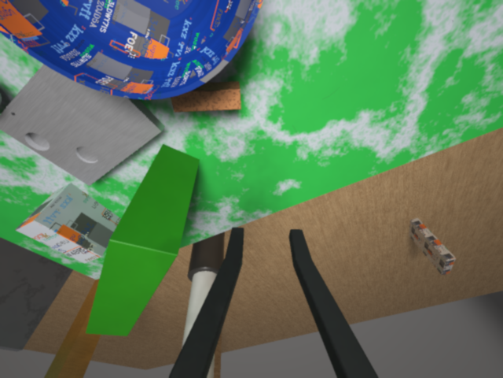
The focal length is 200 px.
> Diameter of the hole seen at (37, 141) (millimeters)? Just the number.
25
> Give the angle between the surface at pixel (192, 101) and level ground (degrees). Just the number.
0
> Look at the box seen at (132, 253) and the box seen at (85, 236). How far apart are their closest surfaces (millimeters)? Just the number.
23
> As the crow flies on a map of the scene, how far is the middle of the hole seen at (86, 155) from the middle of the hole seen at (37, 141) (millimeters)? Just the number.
55
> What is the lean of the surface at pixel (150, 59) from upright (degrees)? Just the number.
38
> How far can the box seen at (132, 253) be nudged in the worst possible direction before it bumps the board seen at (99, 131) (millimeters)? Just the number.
16
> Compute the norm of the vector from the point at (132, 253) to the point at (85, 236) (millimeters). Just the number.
204
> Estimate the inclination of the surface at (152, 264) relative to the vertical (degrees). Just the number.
90
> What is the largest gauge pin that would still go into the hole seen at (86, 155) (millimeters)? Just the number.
26
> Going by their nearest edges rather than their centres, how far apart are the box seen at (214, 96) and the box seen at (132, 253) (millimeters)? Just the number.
68
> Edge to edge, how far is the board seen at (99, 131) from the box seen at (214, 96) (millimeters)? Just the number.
41
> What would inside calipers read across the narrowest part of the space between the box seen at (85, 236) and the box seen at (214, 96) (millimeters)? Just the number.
232
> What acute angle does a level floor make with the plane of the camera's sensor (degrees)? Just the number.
40
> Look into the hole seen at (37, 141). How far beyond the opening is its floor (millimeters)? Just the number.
8
